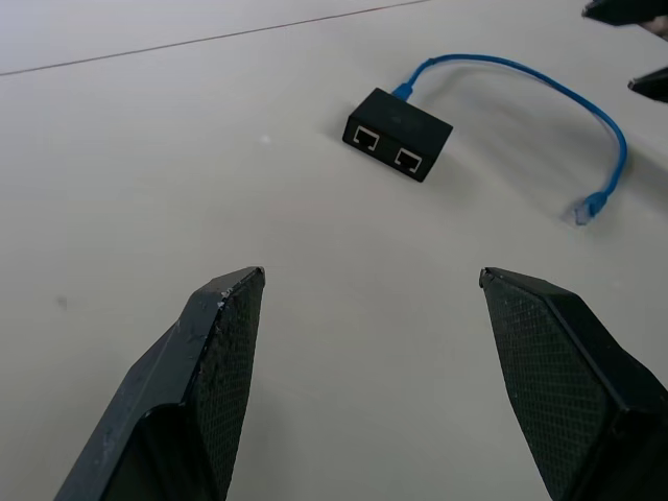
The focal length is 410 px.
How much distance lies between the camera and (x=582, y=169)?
285 mm

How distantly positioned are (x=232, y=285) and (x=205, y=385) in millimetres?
24

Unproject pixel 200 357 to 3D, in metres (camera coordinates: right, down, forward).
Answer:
(-0.020, 0.016, 0.062)

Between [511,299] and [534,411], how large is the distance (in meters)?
0.023

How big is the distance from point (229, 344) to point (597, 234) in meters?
0.248

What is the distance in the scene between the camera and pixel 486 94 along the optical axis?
0.316m

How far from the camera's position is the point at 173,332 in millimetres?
67

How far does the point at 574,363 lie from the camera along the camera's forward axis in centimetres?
6.4

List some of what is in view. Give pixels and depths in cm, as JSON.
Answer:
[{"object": "small matte-black box", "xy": [398, 135], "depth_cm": 22.6}]

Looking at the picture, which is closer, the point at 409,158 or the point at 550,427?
the point at 550,427

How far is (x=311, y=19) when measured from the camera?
32.3 centimetres

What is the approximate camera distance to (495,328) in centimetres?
10.2

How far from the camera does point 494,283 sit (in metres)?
0.106

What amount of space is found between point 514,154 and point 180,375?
0.271 metres

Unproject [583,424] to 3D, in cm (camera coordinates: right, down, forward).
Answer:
(3.7, 2.6, 6.1)

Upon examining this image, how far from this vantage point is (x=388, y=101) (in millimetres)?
244

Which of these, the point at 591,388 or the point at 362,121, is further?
the point at 362,121

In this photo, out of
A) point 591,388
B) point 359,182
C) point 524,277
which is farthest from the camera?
point 359,182
